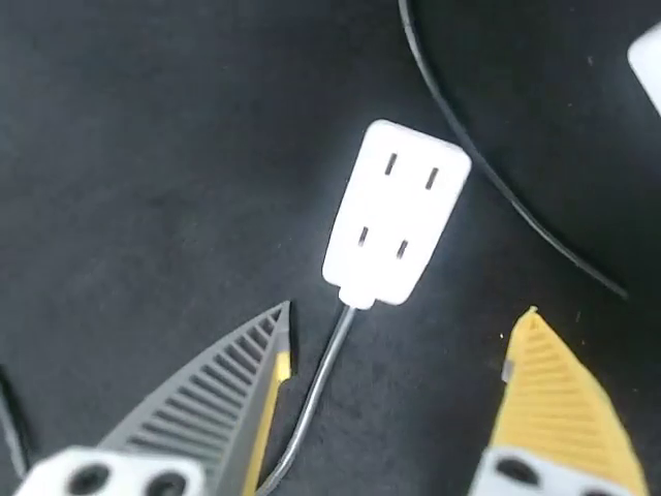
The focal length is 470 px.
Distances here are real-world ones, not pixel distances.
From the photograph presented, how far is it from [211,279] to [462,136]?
94mm

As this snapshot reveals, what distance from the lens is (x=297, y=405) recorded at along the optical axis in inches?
6.86

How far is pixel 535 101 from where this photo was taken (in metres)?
0.137

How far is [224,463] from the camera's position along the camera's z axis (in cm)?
7.8

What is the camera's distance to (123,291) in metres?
0.167

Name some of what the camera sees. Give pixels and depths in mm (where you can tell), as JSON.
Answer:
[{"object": "cord", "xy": [315, 393]}, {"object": "white outlet socket", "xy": [398, 218], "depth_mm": 147}]

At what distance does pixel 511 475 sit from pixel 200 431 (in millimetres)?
52

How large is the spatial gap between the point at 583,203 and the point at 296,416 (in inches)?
4.80

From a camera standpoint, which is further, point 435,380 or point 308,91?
point 435,380

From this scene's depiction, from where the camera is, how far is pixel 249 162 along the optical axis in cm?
15.0

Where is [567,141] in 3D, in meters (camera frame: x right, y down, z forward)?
(0.073, -0.030, 0.140)

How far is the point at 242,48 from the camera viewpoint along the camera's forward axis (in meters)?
0.140

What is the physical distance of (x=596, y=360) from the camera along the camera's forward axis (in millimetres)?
159

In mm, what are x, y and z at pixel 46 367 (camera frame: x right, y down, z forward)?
(-103, 48, 179)

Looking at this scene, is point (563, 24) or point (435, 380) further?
point (435, 380)

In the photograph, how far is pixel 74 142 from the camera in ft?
0.502

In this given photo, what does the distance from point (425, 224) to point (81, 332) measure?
5.09 inches
